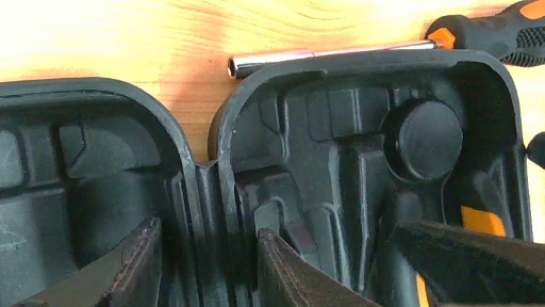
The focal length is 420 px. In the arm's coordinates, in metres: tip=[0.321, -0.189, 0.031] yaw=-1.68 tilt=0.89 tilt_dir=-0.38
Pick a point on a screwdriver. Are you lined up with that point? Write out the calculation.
Screwdriver: at (510, 34)
Going straight down, the gripper lands at: (208, 233)
Offset right in the picture ≈ 0.138 m
Offset up in the picture ≈ 0.087 m
Picture right, in the arm's axes = (cos(yaw), sin(yaw)) = (cos(-1.68), sin(-1.68)) = (-0.109, -0.994)
Picture up, in the arm's axes = (-sin(yaw), cos(yaw)) = (0.994, -0.109)
Move = offset right · picture right + offset up · picture up = 0.138 · (-0.109, -0.994) + 0.087 · (0.994, -0.109) = (0.071, -0.147) m
Goal = tip + move = (0.321, -0.189) + (0.071, -0.147) = (0.392, -0.336) m
Distance to move = √(0.071² + (-0.147)²) = 0.163 m
Lined up (within 0.02 m)? 0.163 ≥ 0.02, so no
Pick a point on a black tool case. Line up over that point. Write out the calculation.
Black tool case: at (53, 202)
Going straight down, the gripper lands at: (208, 233)
Offset right in the picture ≈ -0.052 m
Offset up in the picture ≈ 0.010 m
Picture right, in the arm's axes = (cos(yaw), sin(yaw)) = (cos(-1.68), sin(-1.68)) = (-0.109, -0.994)
Picture up, in the arm's axes = (-sin(yaw), cos(yaw)) = (0.994, -0.109)
Move = offset right · picture right + offset up · picture up = -0.052 · (-0.109, -0.994) + 0.010 · (0.994, -0.109) = (0.016, 0.051) m
Goal = tip + move = (0.321, -0.189) + (0.016, 0.051) = (0.337, -0.138) m
Distance to move = √(0.016² + 0.051²) = 0.053 m
Lined up already (within 0.02 m)? 0.053 ≥ 0.02, so no
